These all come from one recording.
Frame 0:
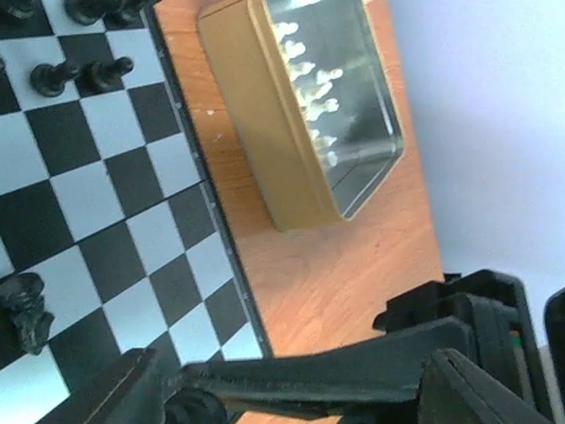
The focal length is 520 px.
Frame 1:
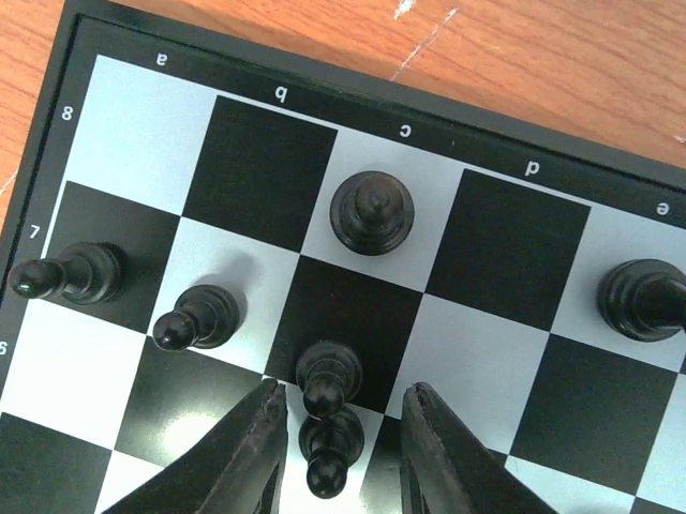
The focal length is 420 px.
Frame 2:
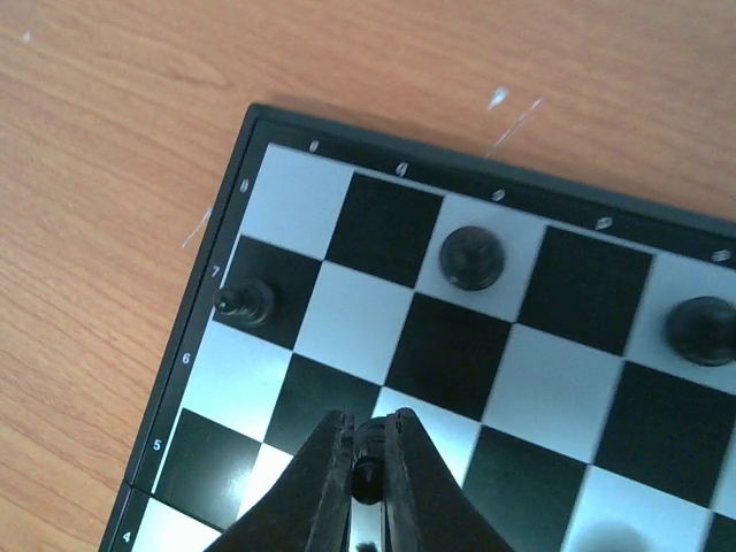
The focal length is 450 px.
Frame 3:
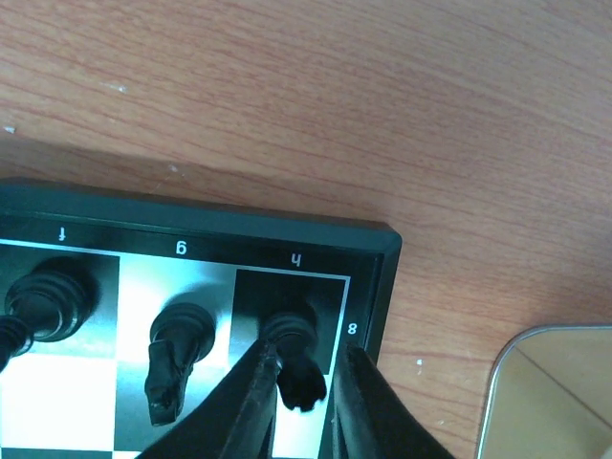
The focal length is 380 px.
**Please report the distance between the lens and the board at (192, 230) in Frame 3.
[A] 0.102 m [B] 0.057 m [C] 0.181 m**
[A]

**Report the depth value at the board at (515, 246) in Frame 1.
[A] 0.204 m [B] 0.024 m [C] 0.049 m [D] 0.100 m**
[D]

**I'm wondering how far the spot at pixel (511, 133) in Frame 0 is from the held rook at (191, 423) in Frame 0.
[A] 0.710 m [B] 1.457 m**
[A]

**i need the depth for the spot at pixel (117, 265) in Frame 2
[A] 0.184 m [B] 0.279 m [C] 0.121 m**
[A]

